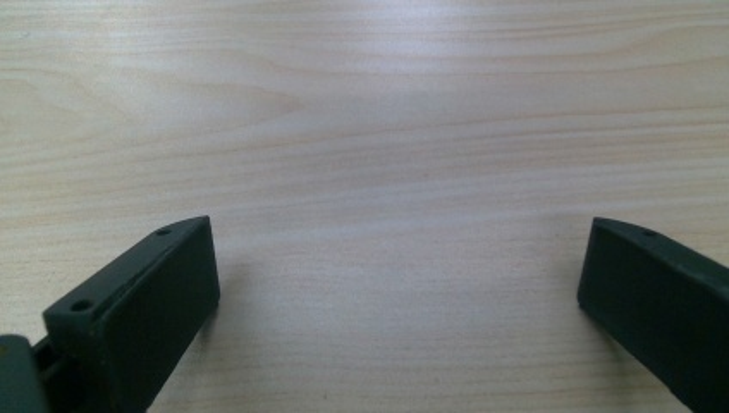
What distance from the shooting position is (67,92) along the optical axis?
0.13 meters

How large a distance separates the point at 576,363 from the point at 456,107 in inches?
3.21

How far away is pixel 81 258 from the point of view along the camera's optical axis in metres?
0.10

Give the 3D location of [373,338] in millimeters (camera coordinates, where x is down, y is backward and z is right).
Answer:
(33, -92, 2)

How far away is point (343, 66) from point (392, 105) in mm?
25

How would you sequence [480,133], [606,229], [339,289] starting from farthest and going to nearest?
[480,133] → [339,289] → [606,229]

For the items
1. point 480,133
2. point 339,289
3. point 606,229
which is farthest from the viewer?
point 480,133

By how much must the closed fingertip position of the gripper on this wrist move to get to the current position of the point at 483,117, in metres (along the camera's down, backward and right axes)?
(-0.035, -0.010, 0.031)

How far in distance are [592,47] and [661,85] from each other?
0.087 feet

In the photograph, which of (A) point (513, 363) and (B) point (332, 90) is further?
(B) point (332, 90)

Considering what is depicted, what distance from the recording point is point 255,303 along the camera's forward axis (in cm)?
9.6

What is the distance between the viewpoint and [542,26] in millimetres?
143

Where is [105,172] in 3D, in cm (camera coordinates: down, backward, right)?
(-1.0, -11.3, -7.8)

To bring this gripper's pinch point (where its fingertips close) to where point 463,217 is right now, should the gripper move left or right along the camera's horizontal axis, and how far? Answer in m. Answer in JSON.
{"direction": "right", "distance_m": 0.019}

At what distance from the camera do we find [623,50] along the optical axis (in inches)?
5.40

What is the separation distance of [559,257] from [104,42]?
17.2 centimetres

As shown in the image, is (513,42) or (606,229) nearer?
(606,229)

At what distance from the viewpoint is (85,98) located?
12.6cm

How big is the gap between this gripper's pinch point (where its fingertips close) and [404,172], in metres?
0.02

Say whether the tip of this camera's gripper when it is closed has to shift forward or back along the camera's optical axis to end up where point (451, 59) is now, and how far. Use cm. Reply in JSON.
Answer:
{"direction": "forward", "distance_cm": 2.2}

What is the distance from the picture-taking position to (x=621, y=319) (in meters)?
0.07

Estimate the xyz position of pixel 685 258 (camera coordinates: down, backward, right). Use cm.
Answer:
(0.9, -6.4, 5.5)

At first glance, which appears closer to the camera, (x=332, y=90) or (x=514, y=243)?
(x=514, y=243)

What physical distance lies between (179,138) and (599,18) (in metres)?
0.16

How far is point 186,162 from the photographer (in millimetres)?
115

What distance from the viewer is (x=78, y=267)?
0.10 m

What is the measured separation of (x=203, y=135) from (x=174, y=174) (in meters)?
0.02
